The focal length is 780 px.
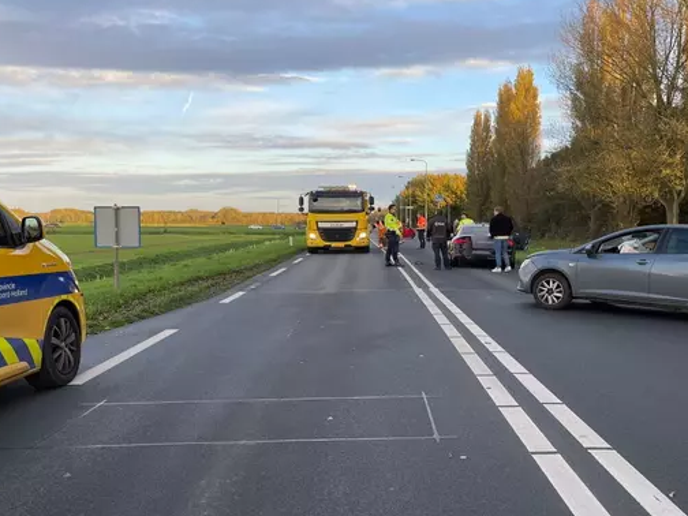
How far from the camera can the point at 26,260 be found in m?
6.61

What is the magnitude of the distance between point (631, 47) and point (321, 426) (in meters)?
26.1

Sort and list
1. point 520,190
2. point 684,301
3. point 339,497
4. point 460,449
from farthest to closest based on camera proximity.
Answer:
point 520,190 > point 684,301 > point 460,449 > point 339,497

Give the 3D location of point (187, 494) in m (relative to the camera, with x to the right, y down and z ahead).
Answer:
(-0.85, 1.29, 4.33)

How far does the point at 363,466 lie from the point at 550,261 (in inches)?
339

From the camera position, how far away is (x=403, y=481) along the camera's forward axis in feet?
14.5

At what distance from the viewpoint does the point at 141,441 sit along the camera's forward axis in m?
5.41

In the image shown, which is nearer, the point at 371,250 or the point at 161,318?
the point at 161,318

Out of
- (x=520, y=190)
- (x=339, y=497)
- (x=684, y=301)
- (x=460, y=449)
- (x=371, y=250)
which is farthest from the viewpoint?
(x=520, y=190)

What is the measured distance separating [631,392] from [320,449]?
2985 millimetres

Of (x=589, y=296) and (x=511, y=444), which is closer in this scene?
(x=511, y=444)

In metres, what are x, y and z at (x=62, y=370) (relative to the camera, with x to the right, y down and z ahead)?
(-2.52, 1.01, 7.20)

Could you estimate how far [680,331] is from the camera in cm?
1010

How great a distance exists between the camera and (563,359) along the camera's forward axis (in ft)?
26.6

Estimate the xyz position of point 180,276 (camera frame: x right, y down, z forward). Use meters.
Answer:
(-4.38, 0.50, 21.41)

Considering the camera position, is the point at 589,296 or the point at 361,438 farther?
the point at 589,296

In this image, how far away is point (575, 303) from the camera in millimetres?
13367

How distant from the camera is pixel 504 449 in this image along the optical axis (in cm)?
497

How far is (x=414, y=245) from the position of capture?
48.6m

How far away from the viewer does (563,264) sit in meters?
12.4

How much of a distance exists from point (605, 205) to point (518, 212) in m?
10.7

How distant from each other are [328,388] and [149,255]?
3566 cm

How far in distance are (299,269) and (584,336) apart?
1624cm
